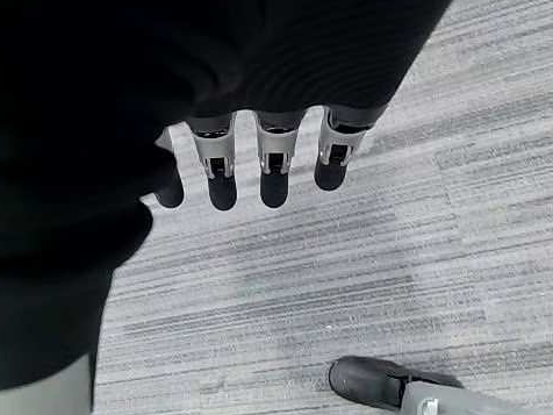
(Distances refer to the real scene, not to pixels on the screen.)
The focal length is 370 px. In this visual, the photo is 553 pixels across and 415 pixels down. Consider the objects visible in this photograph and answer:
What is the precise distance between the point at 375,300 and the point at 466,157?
0.268m

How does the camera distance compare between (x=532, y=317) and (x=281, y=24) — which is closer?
(x=281, y=24)

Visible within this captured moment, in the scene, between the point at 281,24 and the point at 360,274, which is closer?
the point at 281,24

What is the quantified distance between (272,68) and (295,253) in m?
0.559

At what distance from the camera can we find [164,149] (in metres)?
0.064

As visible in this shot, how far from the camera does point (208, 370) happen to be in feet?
2.034

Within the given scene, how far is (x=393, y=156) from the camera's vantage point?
63.1cm

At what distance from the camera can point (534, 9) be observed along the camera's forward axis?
2.116 feet

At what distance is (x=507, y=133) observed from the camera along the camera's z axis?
612 millimetres

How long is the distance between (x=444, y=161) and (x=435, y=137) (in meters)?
0.042

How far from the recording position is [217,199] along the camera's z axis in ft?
0.599

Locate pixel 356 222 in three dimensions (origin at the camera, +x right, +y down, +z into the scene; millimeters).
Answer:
(131, 25, 621)

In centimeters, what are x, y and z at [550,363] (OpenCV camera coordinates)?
(37.8, 21.7, 53.9)

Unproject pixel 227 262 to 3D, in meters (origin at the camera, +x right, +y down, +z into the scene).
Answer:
(-0.090, 0.099, 0.653)

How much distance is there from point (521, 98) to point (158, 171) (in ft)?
2.333

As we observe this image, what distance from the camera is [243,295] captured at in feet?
2.083

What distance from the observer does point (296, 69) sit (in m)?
0.088

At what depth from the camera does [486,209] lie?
0.591 metres

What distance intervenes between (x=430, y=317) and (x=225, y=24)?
1.974 ft

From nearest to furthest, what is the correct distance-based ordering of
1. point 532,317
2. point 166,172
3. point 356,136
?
point 166,172, point 356,136, point 532,317

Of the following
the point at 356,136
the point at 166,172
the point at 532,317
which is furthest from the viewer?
the point at 532,317

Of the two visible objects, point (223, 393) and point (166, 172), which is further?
point (223, 393)

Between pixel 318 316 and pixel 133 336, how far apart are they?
34.7 centimetres
